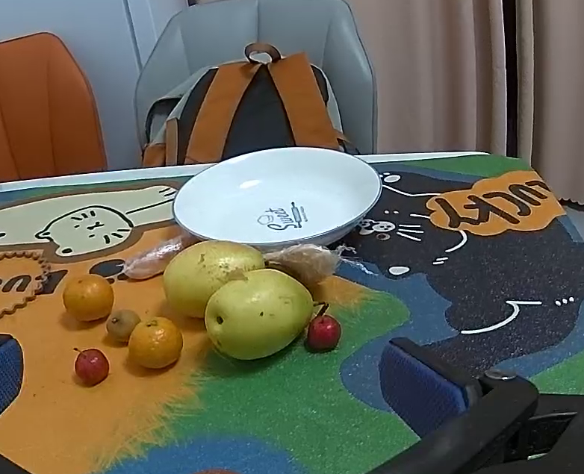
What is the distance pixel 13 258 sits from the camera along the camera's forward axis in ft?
1.847

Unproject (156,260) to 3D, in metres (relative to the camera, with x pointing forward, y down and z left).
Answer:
(0.502, 0.022, 0.124)

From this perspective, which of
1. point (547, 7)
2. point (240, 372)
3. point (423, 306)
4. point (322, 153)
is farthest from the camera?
point (547, 7)

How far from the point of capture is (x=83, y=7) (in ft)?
3.839

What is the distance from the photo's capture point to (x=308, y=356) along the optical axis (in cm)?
40.3

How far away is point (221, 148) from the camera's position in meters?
0.911

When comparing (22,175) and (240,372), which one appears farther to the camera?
(22,175)

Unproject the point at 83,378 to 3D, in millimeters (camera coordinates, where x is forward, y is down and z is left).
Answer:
(388, 109, 153)

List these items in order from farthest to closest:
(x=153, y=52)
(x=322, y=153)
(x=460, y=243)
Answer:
(x=153, y=52)
(x=322, y=153)
(x=460, y=243)

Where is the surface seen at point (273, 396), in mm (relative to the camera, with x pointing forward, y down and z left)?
(373, 110, 10)

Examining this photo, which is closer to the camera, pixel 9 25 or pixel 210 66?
pixel 210 66

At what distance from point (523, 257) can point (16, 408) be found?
0.440m

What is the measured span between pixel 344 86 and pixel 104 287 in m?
0.640

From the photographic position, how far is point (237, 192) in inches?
23.78

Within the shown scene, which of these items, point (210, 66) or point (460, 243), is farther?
point (210, 66)

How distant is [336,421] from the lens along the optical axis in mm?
348

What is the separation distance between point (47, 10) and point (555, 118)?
156.9 centimetres

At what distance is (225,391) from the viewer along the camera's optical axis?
0.380 meters

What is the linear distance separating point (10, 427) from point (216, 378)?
0.519 feet

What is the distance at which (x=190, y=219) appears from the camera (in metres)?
0.535

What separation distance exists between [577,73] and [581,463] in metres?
1.869

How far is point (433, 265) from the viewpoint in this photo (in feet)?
1.580

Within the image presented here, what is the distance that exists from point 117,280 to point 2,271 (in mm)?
148
